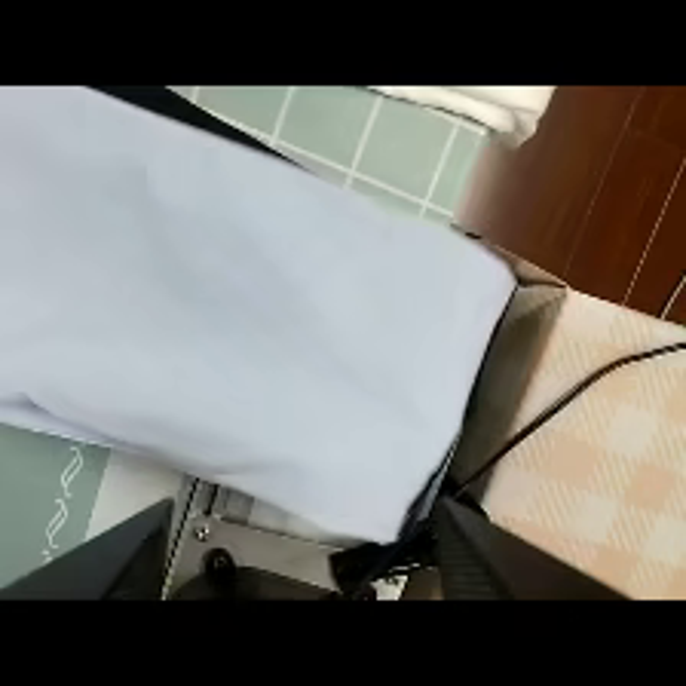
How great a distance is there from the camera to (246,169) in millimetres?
407

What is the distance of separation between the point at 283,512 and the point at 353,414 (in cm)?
10.0

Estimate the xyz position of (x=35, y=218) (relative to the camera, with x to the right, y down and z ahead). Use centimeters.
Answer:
(-14.8, -9.1, 39.6)

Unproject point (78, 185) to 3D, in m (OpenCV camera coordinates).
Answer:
(-0.124, -0.111, 0.397)

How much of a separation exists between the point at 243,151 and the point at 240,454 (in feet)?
0.587

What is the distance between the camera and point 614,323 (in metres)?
0.496

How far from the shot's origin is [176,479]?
0.472m

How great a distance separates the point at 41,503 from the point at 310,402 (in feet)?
0.625

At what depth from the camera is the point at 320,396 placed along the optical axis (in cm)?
43.0

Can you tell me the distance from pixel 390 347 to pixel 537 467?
160mm

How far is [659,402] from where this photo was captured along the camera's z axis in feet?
1.686

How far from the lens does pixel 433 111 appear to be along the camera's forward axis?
1.498ft

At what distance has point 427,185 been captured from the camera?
46.5cm

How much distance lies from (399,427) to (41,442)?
0.754ft

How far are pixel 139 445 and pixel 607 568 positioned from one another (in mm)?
366

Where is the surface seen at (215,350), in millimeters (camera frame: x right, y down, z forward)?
(-49, -18, 421)

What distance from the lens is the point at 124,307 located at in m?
0.410

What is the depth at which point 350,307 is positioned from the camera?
0.428 m
